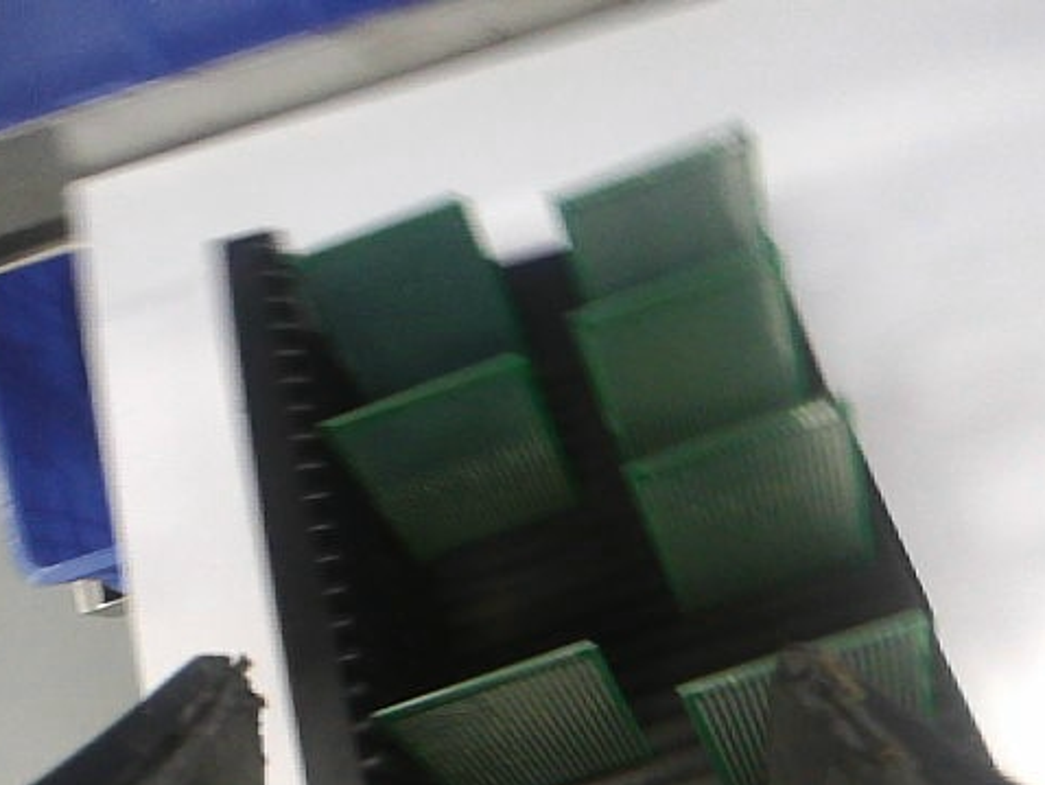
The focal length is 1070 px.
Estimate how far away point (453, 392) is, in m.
0.30
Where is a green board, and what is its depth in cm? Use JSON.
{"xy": [543, 722], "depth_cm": 29.6}
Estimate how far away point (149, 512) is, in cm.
40.3
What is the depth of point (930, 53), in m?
0.43
